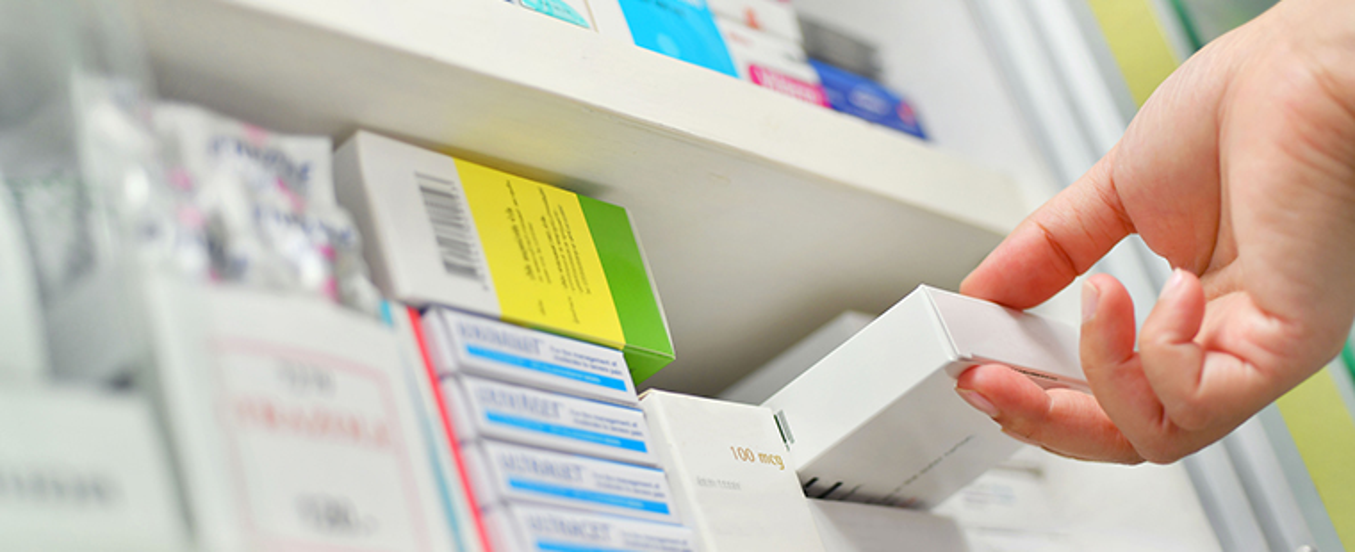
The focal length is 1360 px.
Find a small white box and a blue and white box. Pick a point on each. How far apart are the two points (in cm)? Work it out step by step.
Small white box: pixel (913, 397), depth: about 44.0 cm
Blue and white box: pixel (526, 357), depth: about 40.6 cm
Difference across the image: about 12.2 cm
Depth difference = 44.0 - 40.6 = 3.4 cm
Distance = sqrt(difference across the image^2 + depth difference^2) = sqrt(12.2^2 + 3.4^2) = 12.7 cm
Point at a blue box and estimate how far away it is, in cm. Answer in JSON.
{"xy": [867, 100], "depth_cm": 68.1}
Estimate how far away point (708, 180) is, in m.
0.49
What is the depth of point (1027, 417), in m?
0.43
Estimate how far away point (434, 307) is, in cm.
39.4
